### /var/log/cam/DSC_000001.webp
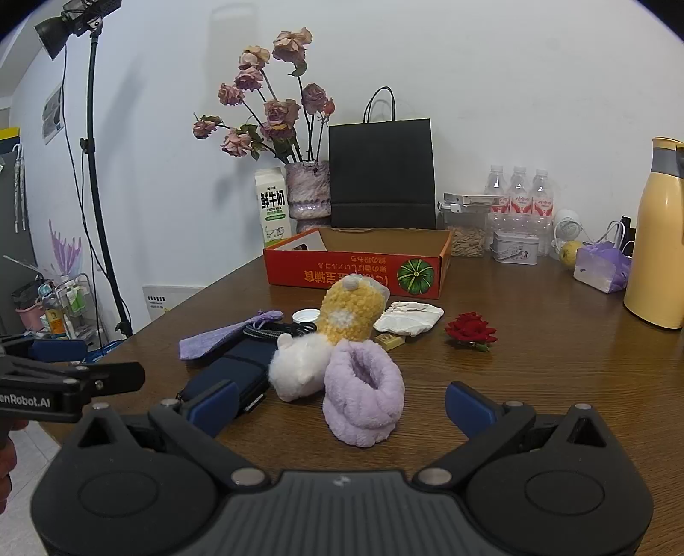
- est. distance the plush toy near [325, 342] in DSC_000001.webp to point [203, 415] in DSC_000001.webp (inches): 7.7
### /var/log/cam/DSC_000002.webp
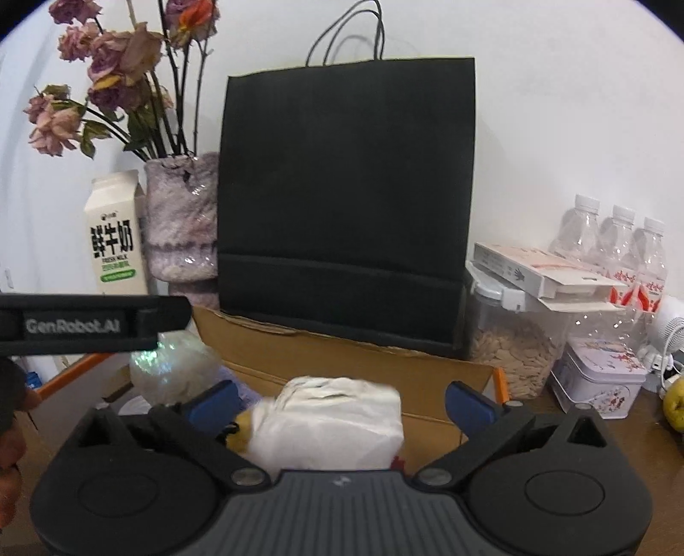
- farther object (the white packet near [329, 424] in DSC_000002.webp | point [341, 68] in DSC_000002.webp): point [341, 68] in DSC_000002.webp
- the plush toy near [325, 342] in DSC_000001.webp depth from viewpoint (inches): 11.4
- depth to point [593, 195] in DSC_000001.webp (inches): 23.9
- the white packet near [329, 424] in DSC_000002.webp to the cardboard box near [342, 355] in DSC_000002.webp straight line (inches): 6.4
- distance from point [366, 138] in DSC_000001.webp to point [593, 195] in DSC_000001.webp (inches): 24.3
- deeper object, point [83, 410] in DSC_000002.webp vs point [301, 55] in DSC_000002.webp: point [301, 55] in DSC_000002.webp
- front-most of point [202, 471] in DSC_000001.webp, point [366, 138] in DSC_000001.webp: point [202, 471] in DSC_000001.webp
